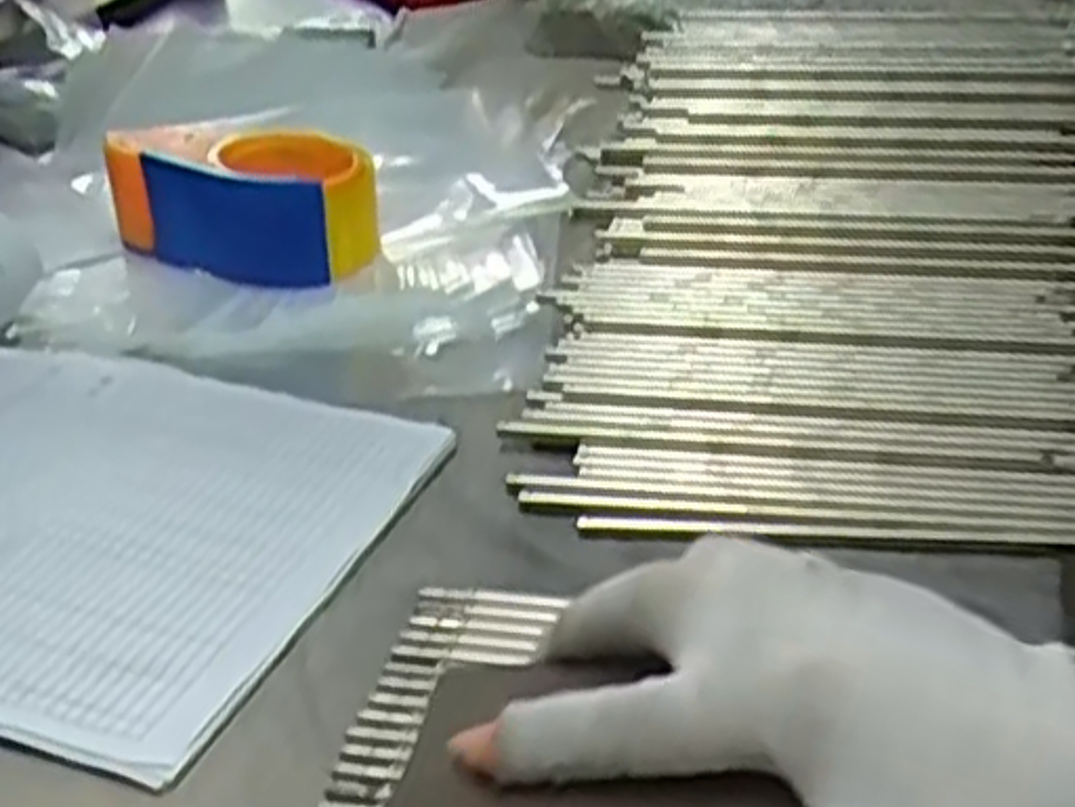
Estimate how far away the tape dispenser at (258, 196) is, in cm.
67.9
